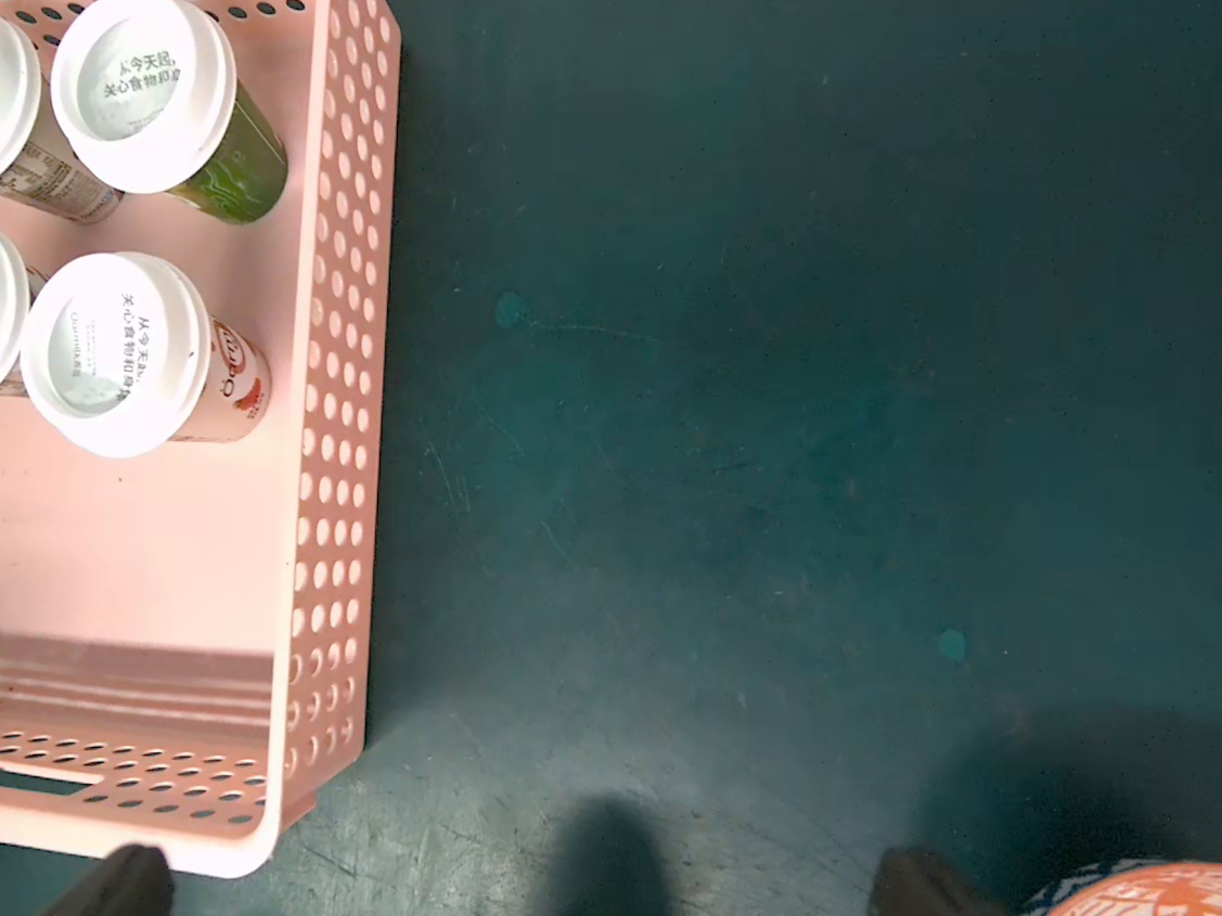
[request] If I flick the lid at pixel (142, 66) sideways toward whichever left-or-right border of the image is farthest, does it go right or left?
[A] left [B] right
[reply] B
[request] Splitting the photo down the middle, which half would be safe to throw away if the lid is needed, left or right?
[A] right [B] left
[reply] A
